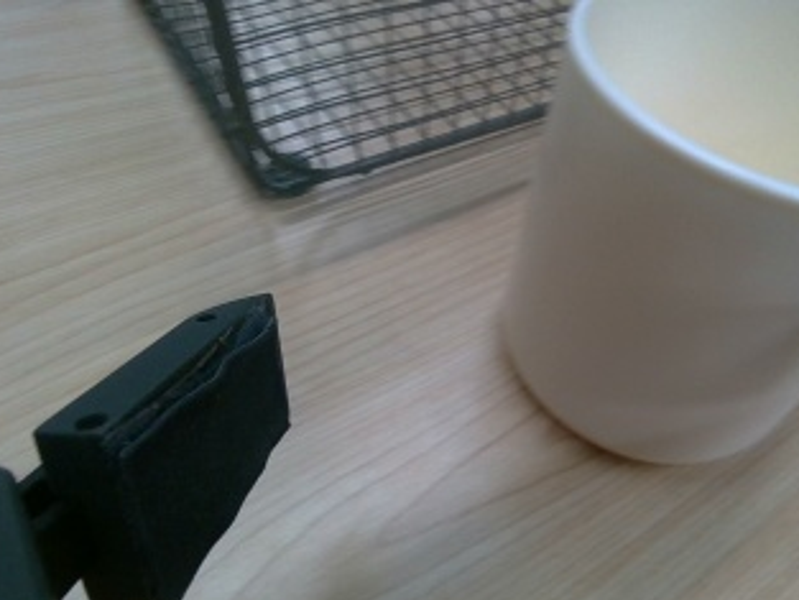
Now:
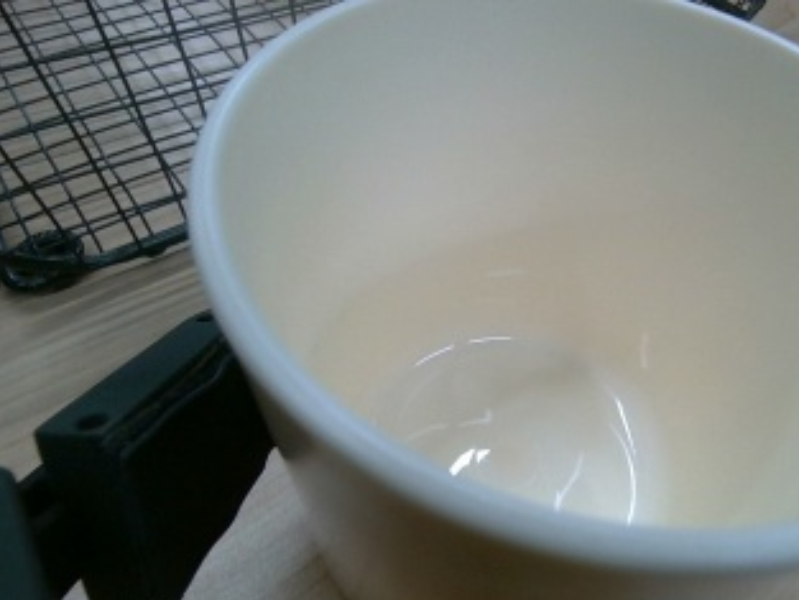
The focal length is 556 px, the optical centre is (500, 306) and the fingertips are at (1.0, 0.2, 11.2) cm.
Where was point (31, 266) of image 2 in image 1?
[294, 170]
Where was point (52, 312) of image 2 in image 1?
[295, 210]
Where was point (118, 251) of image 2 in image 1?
[343, 167]
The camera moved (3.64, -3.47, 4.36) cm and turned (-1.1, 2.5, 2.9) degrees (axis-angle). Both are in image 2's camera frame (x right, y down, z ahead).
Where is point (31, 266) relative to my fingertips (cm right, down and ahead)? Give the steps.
Same point in image 1: (294, 170)
Lens distortion: small
Without the rotation = (294, 170) rotated by (1.1, -2.5, -2.9) degrees = (258, 168)
Parallax in x = 258 - 31 = 227 px
Pixels from centre = 258 - 500 = -242 px
Depth = (focal length * move right - pixels from centre * move ahead) / parallax = (556 * 3.64 - (-242) * 4.36) / 227 = (2023.84 - (-1055.12)) / 227 = 3078.96 / 227 = 13.6 cm
Right of the camera = (x - centre x) * depth / focal length = (31 - 500) * 13.6 / 556 = -11.5 cm
Down from the camera = (y - centre y) * depth / focal length = (266 - 306) * 13.6 / 556 = -1.0 cm
Offset = (right, down, depth) - fingertips = (-11.5, -1.0, 13.6) - (1.0, 0.2, 11.2) = (-12.5, -1.2, 2.4) cm
Is that point where the fingertips would close? no
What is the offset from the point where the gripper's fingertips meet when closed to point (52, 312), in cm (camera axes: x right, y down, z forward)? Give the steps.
Same point in image 1: (295, 210)
Lens distortion: small
Without the rotation = (295, 210) rotated by (1.1, -2.5, -2.9) degrees = (261, 209)
Parallax in x = 261 - 52 = 209 px
Pixels from centre = 261 - 500 = -239 px
Depth = (focal length * move right - pixels from centre * move ahead) / parallax = (556 * 3.64 - (-239) * 4.36) / 209 = (2023.84 - (-1042.04)) / 209 = 3065.88 / 209 = 14.7 cm
Right of the camera = (x - centre x) * depth / focal length = (52 - 500) * 14.7 / 556 = -11.8 cm
Down from the camera = (y - centre y) * depth / focal length = (312 - 306) * 14.7 / 556 = 0.2 cm
Offset = (right, down, depth) - fingertips = (-11.8, 0.2, 14.7) - (1.0, 0.2, 11.2) = (-12.8, 0.0, 3.5) cm
Is that point where the fingertips would close? no
